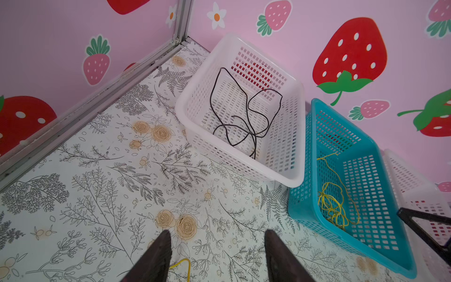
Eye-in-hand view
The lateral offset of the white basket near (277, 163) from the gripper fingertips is 0.14 m to the right.
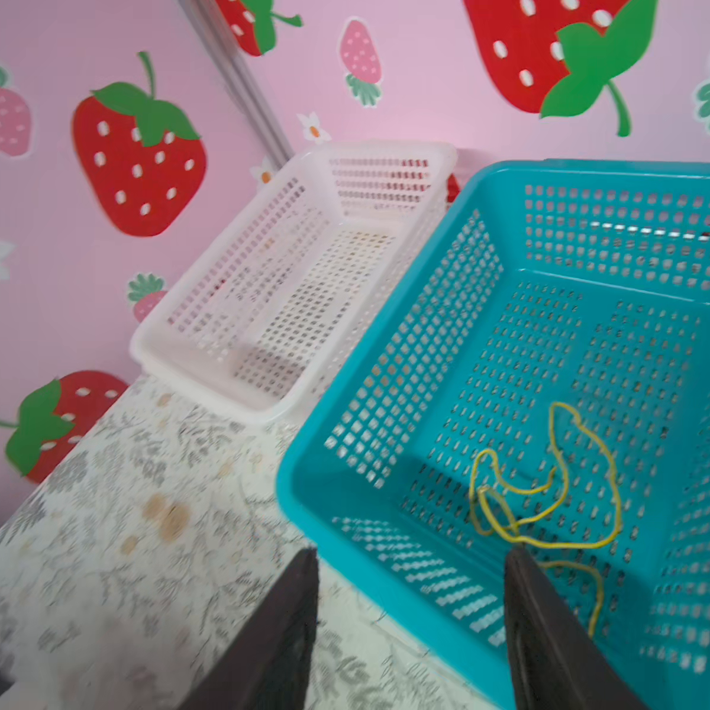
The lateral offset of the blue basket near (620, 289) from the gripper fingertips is 0.21 m to the right.
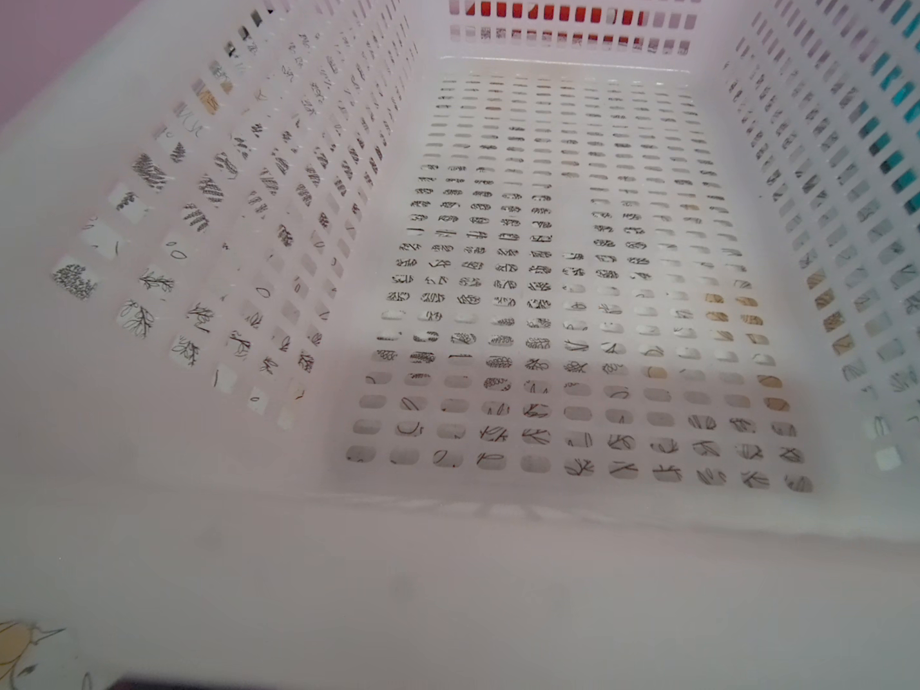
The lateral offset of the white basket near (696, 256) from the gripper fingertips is 0.09 m to the right.
